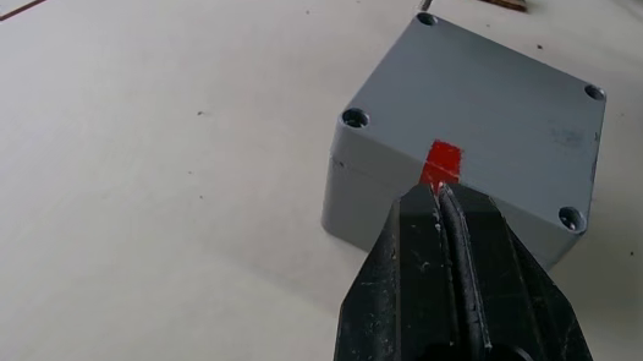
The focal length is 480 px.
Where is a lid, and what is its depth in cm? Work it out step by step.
Position in the image: (495, 119)
Opposite edges: (377, 68), (596, 165)
Apparent size = √((596 − 377)² + (165 − 68)²) = 240 px
Actual size ≈ 7.6 cm
Depth = focal length × actual size / apparent size = 480 × 7.6 / 240 = 15.2 cm
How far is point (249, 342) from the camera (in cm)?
14.7
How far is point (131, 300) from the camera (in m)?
0.145
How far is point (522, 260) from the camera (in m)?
0.071
